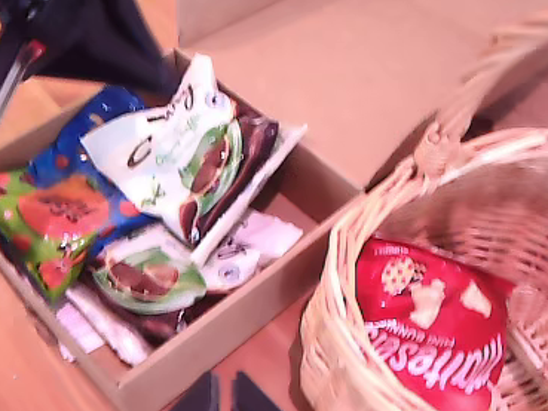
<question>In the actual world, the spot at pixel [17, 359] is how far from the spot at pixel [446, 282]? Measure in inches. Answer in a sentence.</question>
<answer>The distance of the spot at pixel [17, 359] from the spot at pixel [446, 282] is about 10.7 inches.</answer>
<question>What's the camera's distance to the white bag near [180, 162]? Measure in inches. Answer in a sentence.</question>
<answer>Along the camera's viewing axis, the white bag near [180, 162] is 17.6 inches out.</answer>
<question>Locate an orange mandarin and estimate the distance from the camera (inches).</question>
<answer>This photo doesn't show any orange mandarin.</answer>
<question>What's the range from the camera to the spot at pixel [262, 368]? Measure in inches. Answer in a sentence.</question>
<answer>The image puts the spot at pixel [262, 368] at a depth of 16.8 inches.</answer>
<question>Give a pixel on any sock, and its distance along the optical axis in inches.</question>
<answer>I can't tell, because I don't see any sock.</answer>
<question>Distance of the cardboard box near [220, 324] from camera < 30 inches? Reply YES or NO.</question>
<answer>YES</answer>
